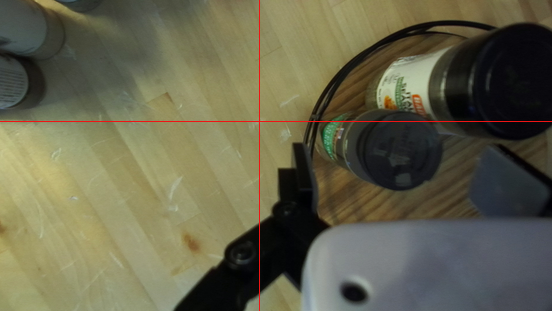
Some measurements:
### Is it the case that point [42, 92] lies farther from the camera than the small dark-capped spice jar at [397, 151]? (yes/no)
Yes

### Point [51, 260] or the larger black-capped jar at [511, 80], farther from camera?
Looks like point [51, 260].

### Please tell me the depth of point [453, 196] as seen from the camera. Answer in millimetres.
The depth is 283 mm.

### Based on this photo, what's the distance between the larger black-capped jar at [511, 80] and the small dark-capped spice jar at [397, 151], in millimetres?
Around 58 mm.

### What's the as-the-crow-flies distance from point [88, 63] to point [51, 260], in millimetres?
Looks like 183 mm.

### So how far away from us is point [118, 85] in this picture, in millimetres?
The camera is 270 mm from point [118, 85].

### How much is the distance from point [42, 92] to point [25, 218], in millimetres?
My estimate is 115 mm.

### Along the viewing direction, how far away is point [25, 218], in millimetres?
It's 275 mm away.

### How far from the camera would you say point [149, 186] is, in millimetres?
I'd say 281 mm.

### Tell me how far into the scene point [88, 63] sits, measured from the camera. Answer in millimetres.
Looks like 266 mm.

